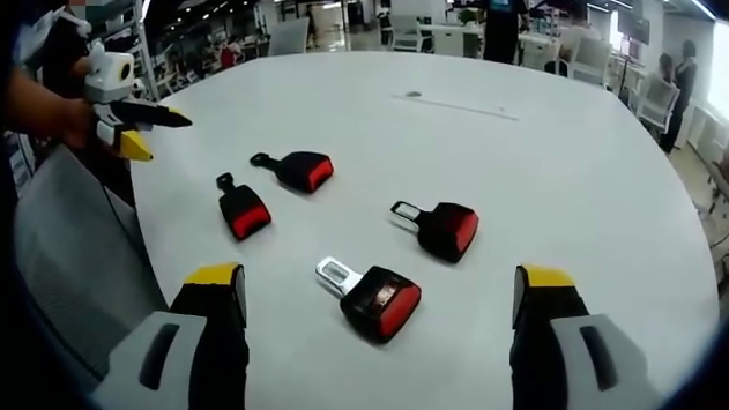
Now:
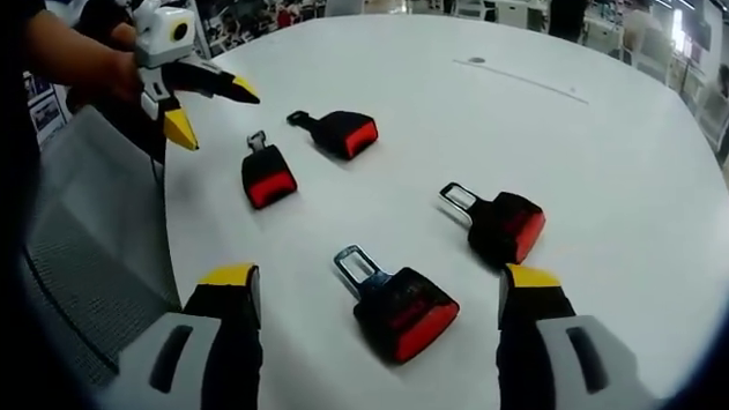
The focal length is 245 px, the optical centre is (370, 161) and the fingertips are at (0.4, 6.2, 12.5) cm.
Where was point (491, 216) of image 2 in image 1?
[433, 222]
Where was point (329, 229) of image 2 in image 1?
[305, 249]
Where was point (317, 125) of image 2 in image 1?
[279, 165]
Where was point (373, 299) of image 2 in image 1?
[353, 294]
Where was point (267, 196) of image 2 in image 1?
[247, 229]
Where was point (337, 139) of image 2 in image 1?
[300, 175]
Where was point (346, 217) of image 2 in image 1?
[317, 238]
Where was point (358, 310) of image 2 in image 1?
[342, 303]
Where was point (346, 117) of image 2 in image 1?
[304, 156]
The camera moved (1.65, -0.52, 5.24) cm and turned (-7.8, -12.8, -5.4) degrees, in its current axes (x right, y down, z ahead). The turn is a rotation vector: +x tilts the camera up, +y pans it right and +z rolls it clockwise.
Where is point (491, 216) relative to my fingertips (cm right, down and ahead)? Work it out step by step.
Match in image 1: (433, 222)
Lens distortion: too large to triangulate
Estimated depth: about 16.2 cm
Right of the camera: about 9.0 cm
Down from the camera: about 4.1 cm
From the fingertips = (right, down, depth) - fingertips = (9.0, 4.1, 16.2) - (0.4, 6.2, 12.5) = (8.6, -2.1, 3.7) cm
Between the fingers? no
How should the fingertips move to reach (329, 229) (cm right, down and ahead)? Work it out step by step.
Match in image 1: (305, 249)
Lens distortion: too large to triangulate
Estimated depth: about 20.6 cm
Right of the camera: about -3.5 cm
Down from the camera: about 5.9 cm
From the fingertips = (right, down, depth) - fingertips = (-3.5, 5.9, 20.6) - (0.4, 6.2, 12.5) = (-3.9, -0.3, 8.1) cm
Between the fingers? no
